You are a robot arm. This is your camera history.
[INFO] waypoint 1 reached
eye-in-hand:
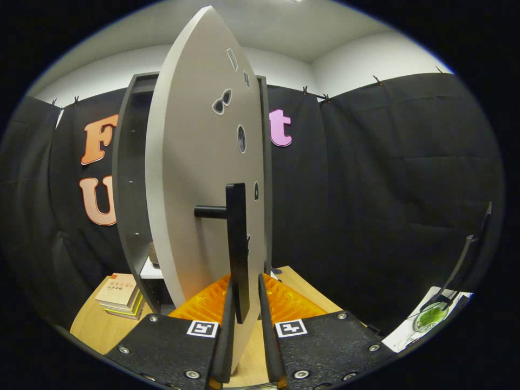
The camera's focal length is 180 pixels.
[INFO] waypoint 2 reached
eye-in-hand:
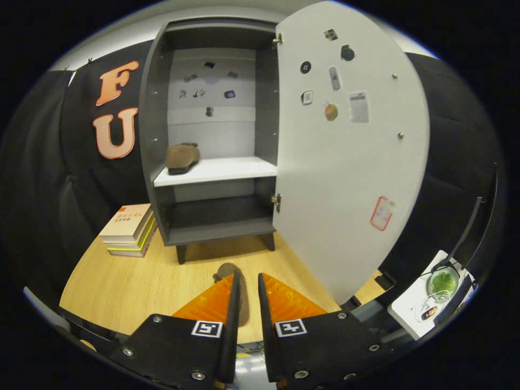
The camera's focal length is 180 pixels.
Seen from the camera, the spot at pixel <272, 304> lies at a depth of 9.0cm.
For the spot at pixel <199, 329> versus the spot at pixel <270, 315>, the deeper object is the spot at pixel <270, 315>.
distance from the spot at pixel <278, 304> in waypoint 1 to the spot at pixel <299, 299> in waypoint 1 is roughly 1.4cm
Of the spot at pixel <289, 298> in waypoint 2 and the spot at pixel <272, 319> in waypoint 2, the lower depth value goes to the spot at pixel <272, 319> in waypoint 2.
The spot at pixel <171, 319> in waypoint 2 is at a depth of 5.7cm.
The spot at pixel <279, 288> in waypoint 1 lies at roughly 11.1cm from the camera.
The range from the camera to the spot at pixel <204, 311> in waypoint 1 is 7.8cm.
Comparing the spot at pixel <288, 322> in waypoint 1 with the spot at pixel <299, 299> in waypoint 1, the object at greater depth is the spot at pixel <299, 299> in waypoint 1.
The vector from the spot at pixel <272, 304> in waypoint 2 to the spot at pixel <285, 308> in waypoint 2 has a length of 1.0cm.
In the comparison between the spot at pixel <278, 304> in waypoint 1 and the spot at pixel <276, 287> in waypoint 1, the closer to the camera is the spot at pixel <278, 304> in waypoint 1.
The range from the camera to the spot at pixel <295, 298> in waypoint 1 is 9.4cm.
